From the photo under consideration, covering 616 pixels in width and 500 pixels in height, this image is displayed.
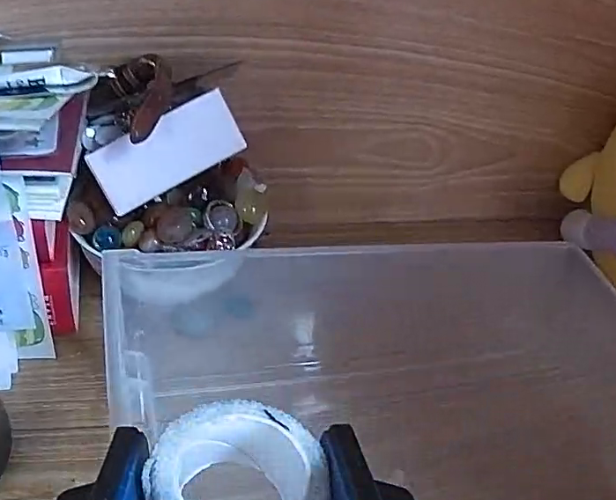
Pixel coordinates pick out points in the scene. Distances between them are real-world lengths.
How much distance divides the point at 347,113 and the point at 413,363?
6.47 inches

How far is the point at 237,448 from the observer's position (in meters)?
0.115

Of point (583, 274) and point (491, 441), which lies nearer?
point (491, 441)

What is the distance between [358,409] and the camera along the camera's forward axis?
0.262 m

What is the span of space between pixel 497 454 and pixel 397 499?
7.64 inches

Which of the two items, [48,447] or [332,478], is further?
[48,447]

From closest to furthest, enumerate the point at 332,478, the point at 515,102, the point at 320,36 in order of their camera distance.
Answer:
the point at 332,478, the point at 320,36, the point at 515,102

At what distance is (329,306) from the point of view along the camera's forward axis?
25.8 cm

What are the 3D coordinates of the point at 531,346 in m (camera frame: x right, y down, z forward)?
(0.143, 0.057, 0.320)

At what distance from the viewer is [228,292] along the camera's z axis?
0.235 meters

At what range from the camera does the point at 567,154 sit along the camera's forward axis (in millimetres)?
430

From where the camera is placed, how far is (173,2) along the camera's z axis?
0.891 feet

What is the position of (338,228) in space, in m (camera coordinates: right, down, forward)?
(0.022, -0.016, 0.393)

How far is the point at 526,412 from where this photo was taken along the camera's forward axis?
0.916 ft

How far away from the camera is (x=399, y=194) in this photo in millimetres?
400

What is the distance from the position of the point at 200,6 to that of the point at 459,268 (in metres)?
0.198

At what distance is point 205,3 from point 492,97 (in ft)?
0.703
